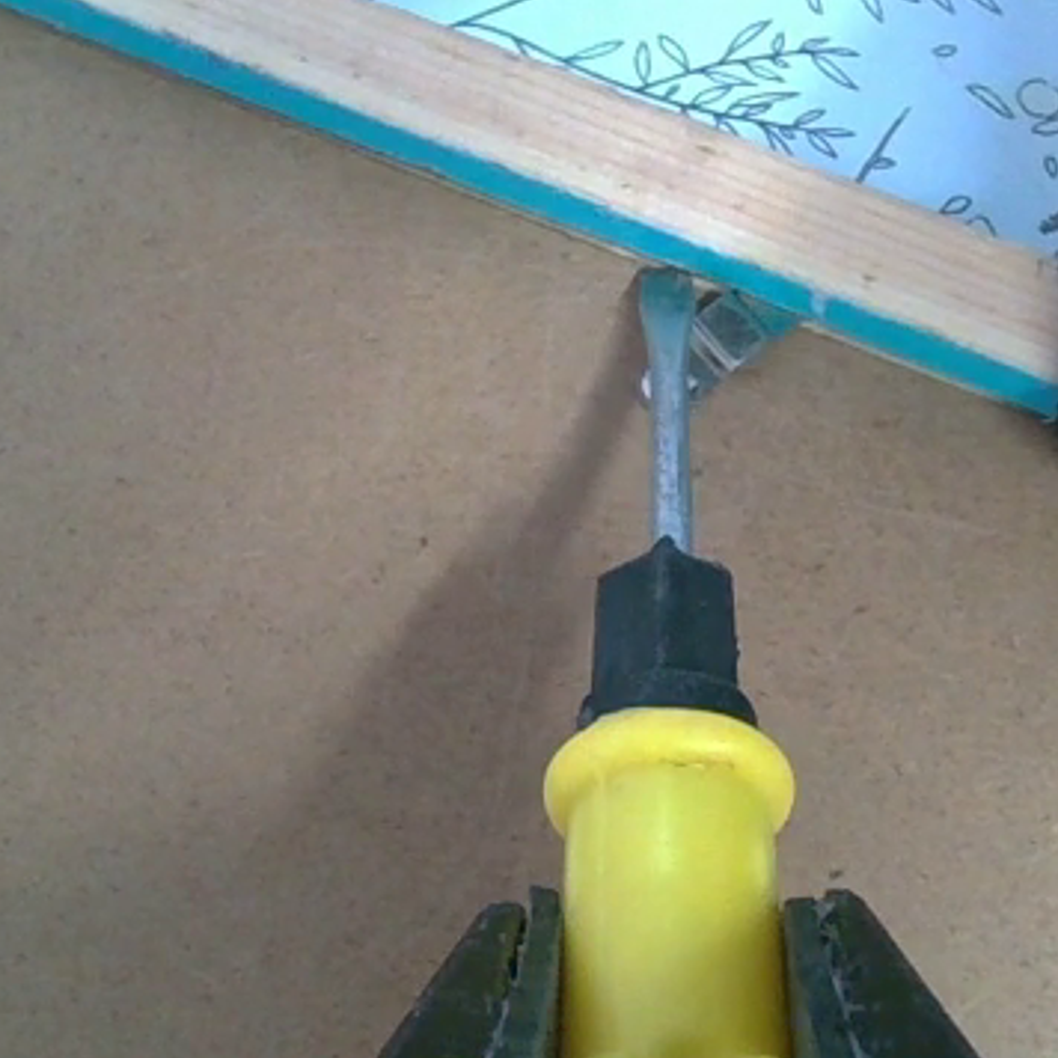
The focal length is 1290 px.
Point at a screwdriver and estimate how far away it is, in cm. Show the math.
Location: (673, 789)
Endpoints: (562, 747), (773, 745)
Size in the image = sqrt((773 - 562)**2 + (747 - 745)**2) = 211 px
Actual size ~ 1.6 cm
Distance = focal length * actual size / size in the image = 1290 * 1.6 / 211 = 9.8 cm
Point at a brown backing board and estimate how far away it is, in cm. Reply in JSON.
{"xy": [16, 441], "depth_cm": 14.3}
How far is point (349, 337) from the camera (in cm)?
14.7
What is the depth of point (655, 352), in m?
0.141
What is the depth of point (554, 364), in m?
0.147
